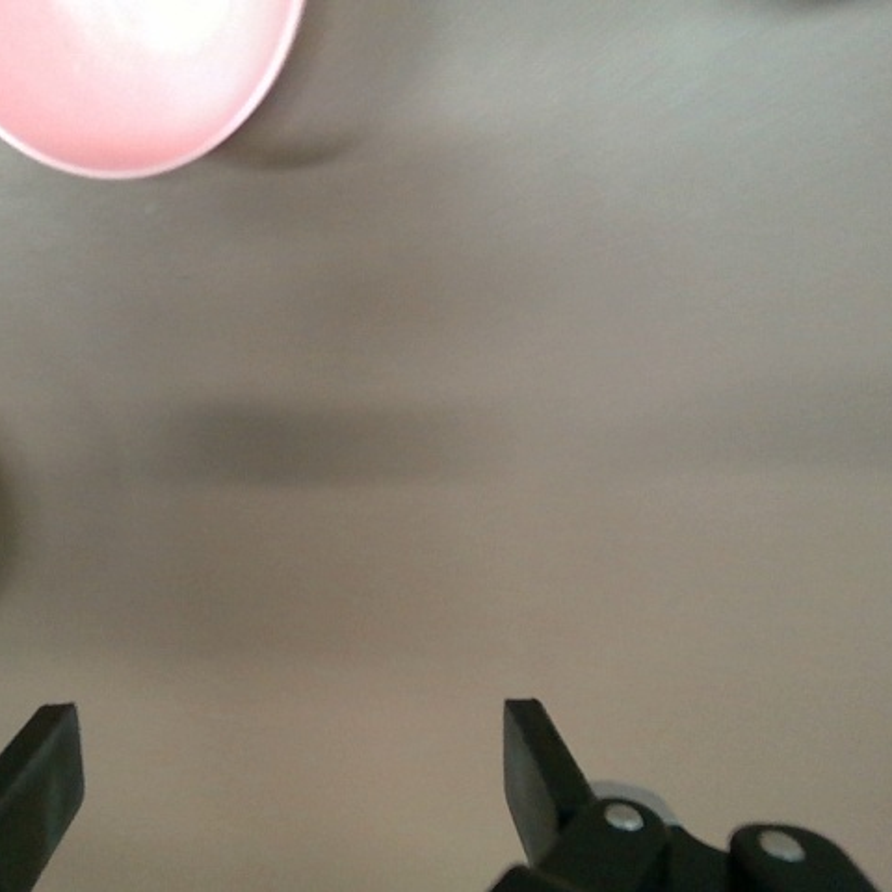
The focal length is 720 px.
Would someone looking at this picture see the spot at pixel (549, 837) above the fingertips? No.
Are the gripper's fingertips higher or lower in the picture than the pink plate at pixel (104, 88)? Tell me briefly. In the picture, the gripper's fingertips appear lower than the pink plate at pixel (104, 88).
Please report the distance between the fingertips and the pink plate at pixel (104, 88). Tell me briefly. Something like 24.4 centimetres.
